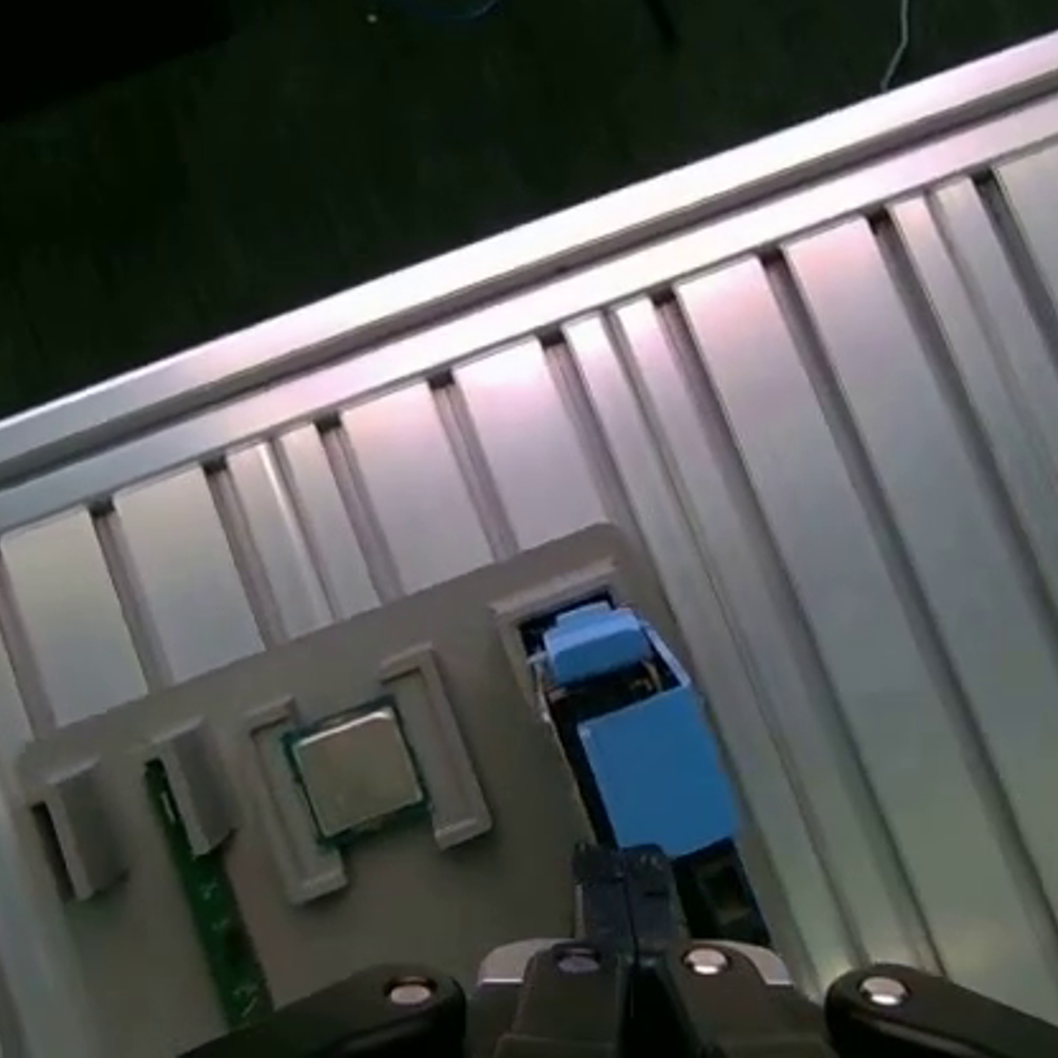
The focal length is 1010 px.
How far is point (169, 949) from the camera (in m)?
0.307
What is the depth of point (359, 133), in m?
1.155
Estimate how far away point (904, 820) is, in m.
0.321
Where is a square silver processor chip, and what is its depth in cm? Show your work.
Pixel: (354, 764)
Endpoints: (306, 791), (411, 753)
Span in pixels = sqrt((411 - 306)^2 + (791 - 753)^2) = 112 px
True span: about 3.3 cm
Distance from the camera = focal length * true span / span in pixels = 1010 * 3.3 / 112 = 29.8 cm
